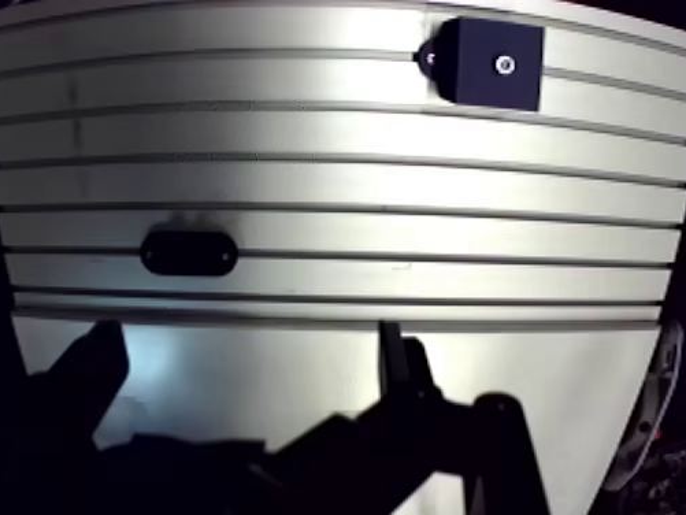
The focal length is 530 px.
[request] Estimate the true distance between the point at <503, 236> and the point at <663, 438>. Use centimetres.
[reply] That's roughly 200.2 centimetres.
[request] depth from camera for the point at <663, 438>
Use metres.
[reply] That's 1.880 metres.
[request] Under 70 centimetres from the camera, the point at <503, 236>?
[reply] yes
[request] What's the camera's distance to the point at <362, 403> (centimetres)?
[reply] The point at <362, 403> sits about 59.5 centimetres away.
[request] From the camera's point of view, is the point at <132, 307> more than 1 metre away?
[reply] no
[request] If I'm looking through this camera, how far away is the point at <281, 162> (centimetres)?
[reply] 49.7 centimetres or so.
